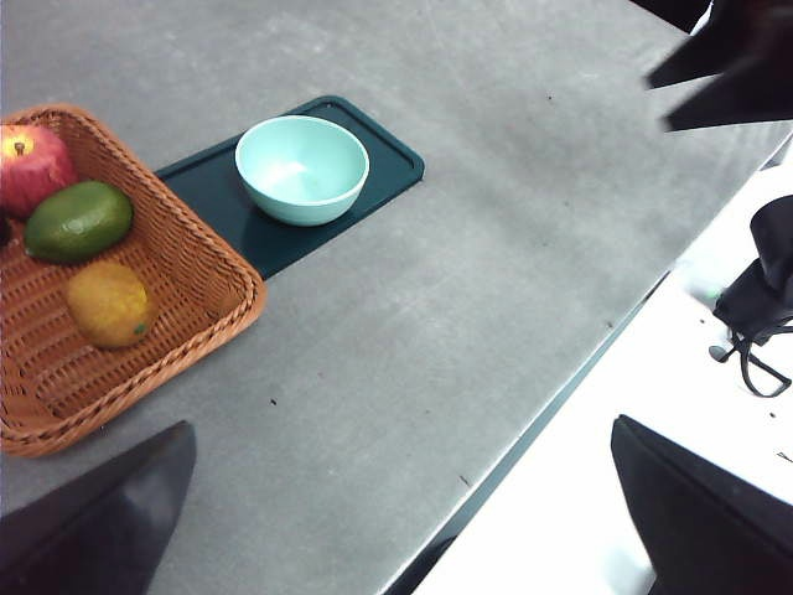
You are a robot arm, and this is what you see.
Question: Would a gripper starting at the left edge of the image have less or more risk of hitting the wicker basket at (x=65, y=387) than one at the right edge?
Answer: more

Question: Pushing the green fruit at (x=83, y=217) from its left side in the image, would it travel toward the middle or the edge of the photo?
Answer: the middle

